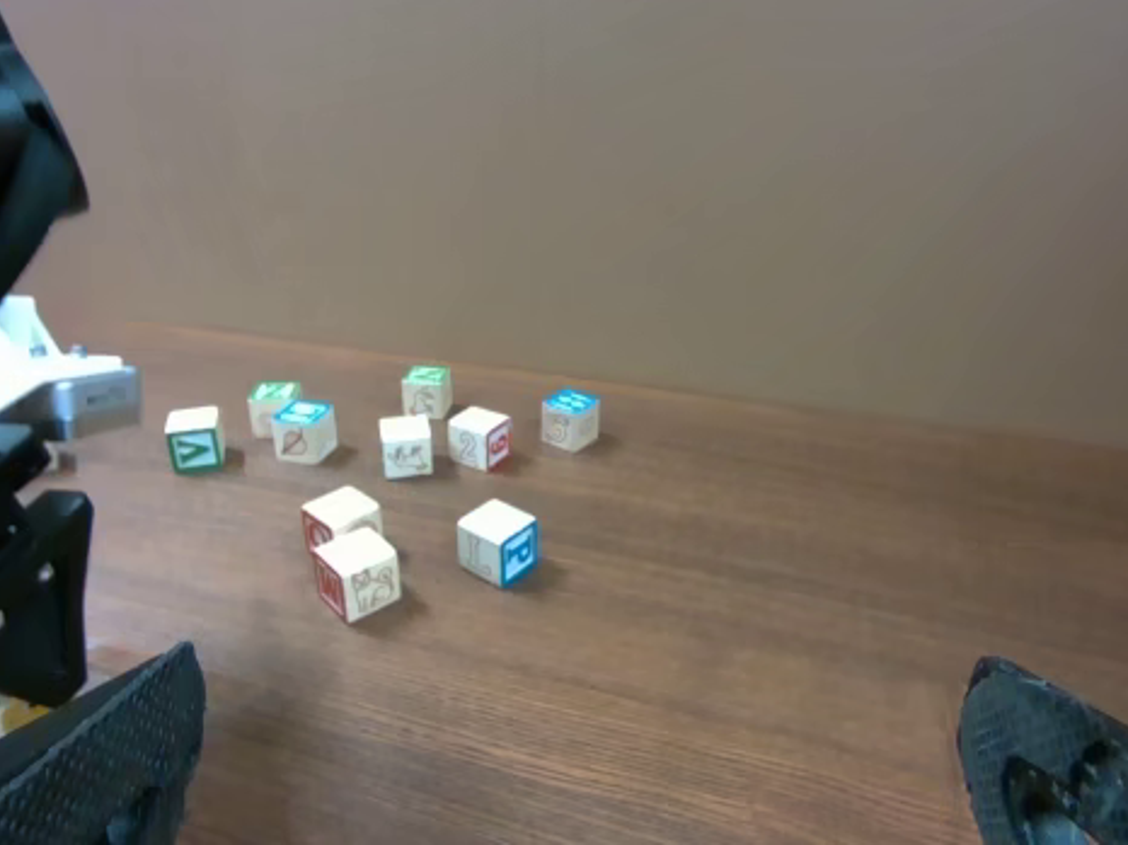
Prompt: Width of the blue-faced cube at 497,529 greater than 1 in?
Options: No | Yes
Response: Yes

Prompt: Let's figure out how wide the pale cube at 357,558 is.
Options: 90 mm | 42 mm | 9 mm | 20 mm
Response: 42 mm

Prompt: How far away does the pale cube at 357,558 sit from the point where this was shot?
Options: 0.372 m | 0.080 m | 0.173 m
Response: 0.372 m

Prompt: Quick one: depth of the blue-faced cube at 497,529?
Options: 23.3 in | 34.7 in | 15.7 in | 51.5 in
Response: 15.7 in

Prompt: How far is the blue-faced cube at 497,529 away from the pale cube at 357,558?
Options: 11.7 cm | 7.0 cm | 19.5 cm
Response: 7.0 cm

